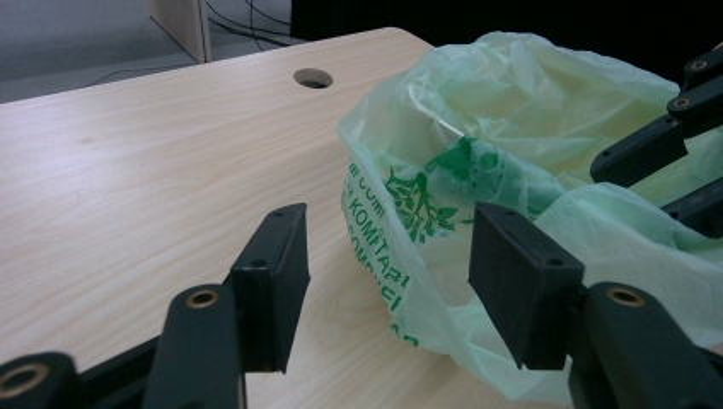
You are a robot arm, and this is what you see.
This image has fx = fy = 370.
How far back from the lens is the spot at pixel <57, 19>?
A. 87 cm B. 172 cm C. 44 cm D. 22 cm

B

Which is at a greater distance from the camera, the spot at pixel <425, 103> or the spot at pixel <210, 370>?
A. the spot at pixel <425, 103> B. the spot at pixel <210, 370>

A

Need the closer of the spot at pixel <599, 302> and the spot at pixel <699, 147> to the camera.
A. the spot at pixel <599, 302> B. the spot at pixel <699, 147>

A

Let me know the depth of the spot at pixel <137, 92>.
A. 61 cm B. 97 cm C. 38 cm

C

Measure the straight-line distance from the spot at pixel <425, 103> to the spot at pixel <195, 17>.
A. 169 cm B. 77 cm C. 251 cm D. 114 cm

A

